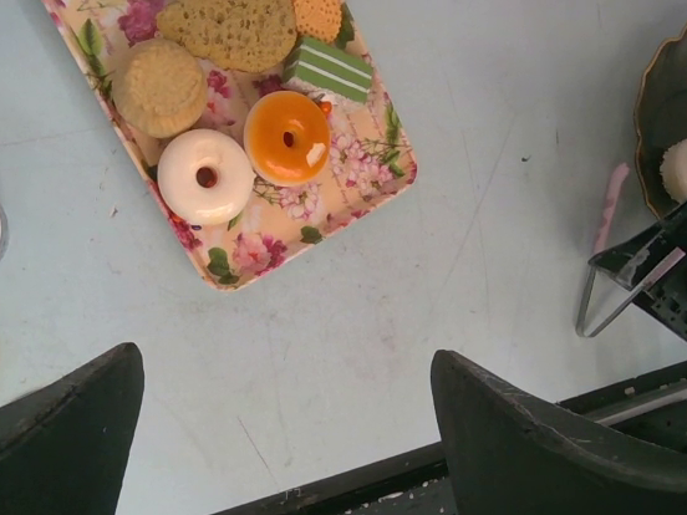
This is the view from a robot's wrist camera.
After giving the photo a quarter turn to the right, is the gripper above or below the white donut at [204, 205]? Below.
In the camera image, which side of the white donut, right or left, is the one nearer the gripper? Right.
